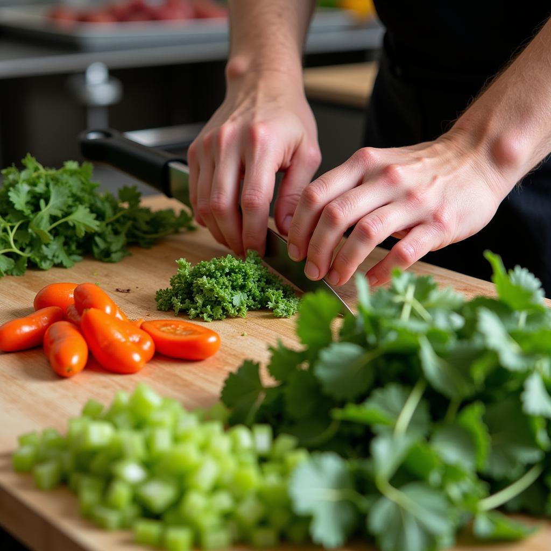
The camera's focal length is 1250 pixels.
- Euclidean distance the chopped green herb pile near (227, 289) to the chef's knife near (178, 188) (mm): 186
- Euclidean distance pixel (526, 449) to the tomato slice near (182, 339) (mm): 244
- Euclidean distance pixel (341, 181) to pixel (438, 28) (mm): 250
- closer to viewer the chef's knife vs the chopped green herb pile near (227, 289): chopped green herb pile
